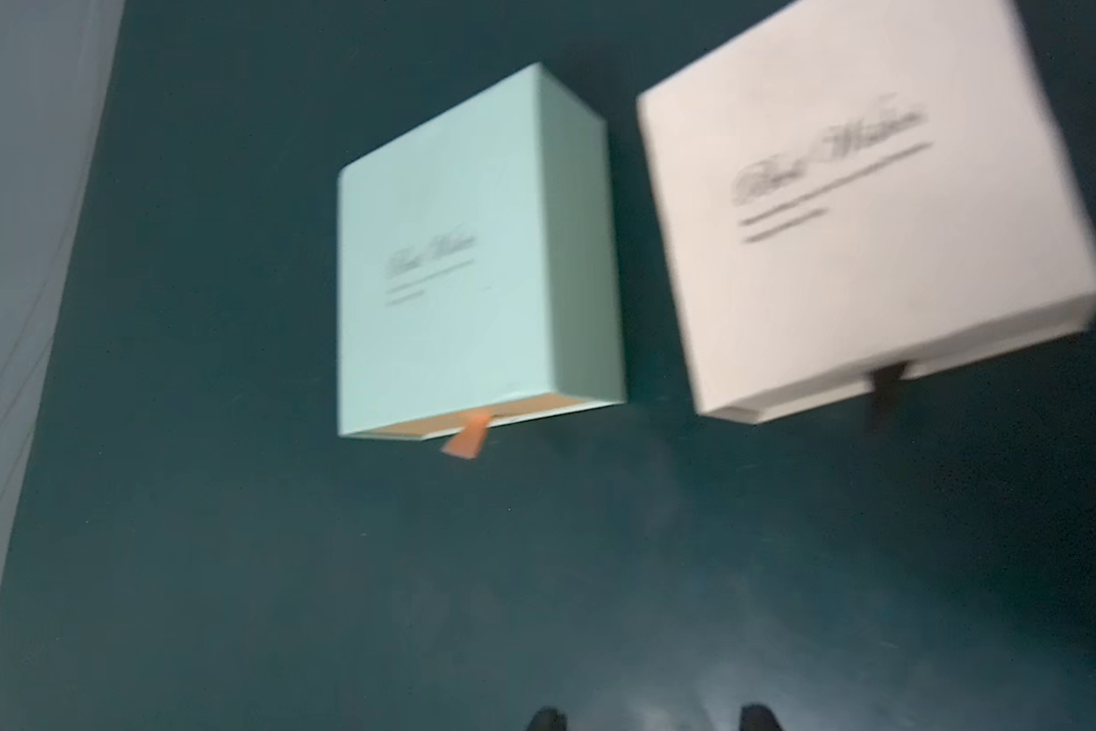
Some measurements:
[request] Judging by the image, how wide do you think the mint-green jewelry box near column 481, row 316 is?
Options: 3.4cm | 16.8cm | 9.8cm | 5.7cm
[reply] 9.8cm
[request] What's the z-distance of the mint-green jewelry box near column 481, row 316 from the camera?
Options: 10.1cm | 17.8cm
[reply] 17.8cm
